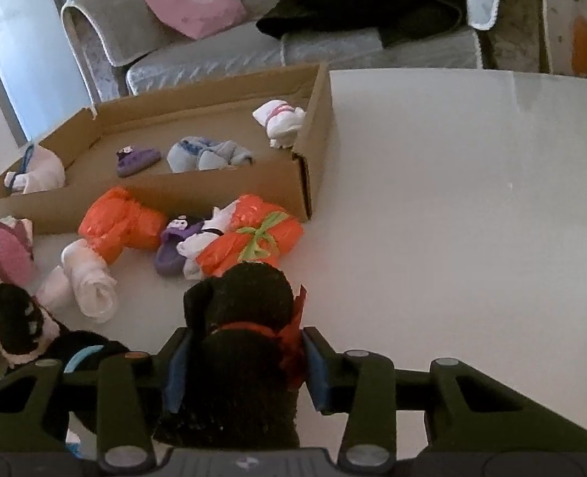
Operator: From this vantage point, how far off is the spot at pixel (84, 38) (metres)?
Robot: I'd say 1.260 m.
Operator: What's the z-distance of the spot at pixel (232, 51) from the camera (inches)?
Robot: 48.0 in from the camera.
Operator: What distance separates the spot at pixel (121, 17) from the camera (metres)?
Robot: It's about 1.272 m away.
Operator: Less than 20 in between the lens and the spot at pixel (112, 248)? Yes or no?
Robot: Yes
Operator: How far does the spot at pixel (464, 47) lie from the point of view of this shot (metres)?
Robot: Approximately 0.960 m.
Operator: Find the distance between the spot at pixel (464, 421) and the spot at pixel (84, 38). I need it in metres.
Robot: They're about 1.640 m apart.
